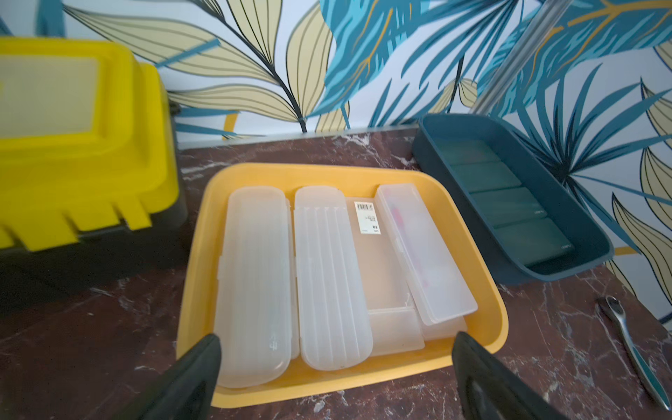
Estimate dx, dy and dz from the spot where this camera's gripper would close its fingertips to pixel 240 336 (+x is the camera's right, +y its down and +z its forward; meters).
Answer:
(-0.092, 0.067, 0.135)

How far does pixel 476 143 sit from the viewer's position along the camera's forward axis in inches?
22.23

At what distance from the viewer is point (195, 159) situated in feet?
1.287

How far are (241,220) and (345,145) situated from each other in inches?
11.17

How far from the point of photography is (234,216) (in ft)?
0.985

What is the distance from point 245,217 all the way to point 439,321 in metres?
0.266

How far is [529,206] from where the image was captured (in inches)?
18.59

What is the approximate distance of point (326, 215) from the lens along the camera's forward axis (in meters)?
0.339

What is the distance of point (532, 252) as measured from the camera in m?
0.407

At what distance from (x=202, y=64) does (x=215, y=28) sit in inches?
2.08

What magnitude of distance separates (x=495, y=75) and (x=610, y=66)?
8.49 inches

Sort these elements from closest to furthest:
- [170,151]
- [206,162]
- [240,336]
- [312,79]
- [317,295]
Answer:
[170,151] → [240,336] → [317,295] → [206,162] → [312,79]

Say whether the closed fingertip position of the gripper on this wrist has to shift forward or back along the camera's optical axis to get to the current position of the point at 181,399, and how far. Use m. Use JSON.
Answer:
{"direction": "back", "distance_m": 0.024}

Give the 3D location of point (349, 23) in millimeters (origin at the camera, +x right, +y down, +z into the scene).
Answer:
(23, -292, 395)

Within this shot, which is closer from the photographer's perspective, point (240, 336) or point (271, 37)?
point (240, 336)

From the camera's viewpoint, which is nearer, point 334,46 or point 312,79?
point 334,46

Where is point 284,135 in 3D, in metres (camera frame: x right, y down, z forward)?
(-0.107, -0.144, 0.491)

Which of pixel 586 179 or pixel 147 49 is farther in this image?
pixel 586 179

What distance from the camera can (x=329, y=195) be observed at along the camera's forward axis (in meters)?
0.353

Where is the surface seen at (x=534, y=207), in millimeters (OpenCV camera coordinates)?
(403, -4, 474)

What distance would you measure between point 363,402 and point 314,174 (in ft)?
0.891

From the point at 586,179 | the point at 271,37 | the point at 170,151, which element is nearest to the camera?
the point at 170,151

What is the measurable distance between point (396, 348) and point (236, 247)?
0.219 metres

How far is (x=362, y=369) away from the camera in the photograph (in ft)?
0.786

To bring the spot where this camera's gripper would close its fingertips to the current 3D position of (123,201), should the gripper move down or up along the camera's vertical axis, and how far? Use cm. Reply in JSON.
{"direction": "up", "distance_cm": 5.5}

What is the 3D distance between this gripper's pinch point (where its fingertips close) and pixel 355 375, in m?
0.151

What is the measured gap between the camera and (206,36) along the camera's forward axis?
1.088 feet
